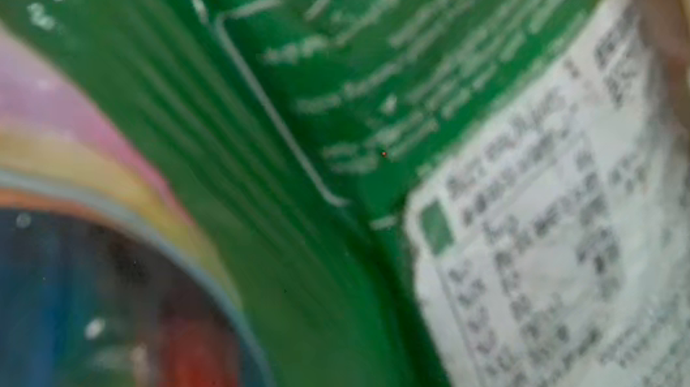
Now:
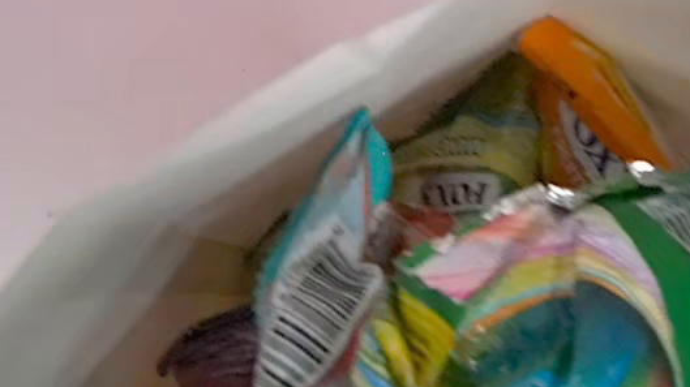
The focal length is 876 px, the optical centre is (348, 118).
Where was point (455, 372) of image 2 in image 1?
moved
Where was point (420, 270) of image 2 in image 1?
moved
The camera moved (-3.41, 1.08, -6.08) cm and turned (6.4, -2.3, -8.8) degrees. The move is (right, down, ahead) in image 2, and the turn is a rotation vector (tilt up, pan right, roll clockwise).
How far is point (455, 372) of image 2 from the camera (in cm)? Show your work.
Match in image 1: it moved, so can't triangulate
Depth by eye ≈ 15.7 cm
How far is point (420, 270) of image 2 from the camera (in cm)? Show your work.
Match in image 1: it moved, so can't triangulate
Depth by eye ≈ 16.2 cm
